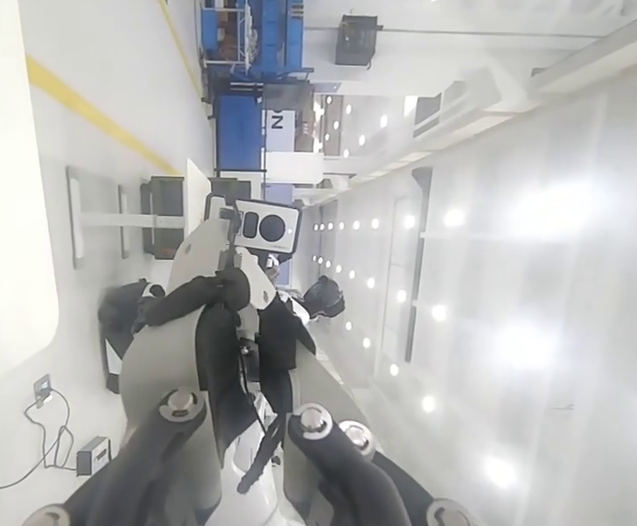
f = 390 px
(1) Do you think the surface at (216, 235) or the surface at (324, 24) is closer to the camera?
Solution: The surface at (216, 235)
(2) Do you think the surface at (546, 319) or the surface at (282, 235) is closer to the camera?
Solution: The surface at (282, 235)
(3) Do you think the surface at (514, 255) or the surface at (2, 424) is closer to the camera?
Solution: The surface at (2, 424)
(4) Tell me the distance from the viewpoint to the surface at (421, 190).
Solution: 684 centimeters
